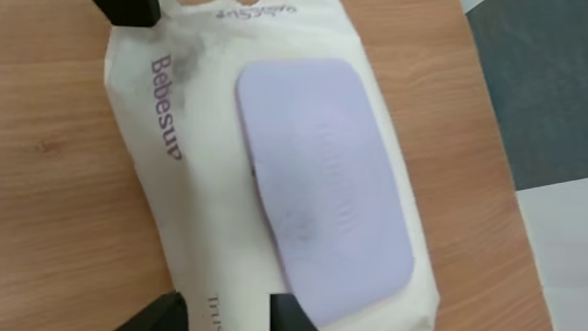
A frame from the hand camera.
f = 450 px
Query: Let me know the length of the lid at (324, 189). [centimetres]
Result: ~11 centimetres.
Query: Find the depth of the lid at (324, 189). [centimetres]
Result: ~19 centimetres.
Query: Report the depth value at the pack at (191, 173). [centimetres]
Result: ~18 centimetres.
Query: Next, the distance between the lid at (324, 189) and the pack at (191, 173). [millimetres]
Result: ~56 millimetres.
